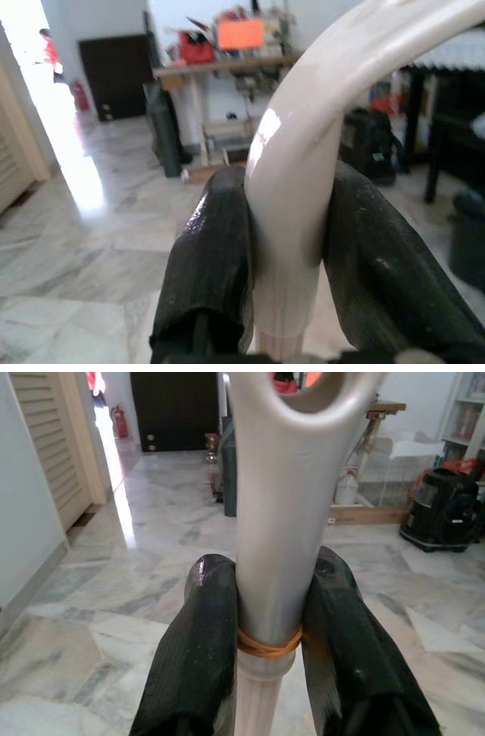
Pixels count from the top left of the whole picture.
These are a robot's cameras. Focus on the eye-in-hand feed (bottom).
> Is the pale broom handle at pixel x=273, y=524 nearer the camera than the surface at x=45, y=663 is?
yep
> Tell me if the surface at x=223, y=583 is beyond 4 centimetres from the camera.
yep
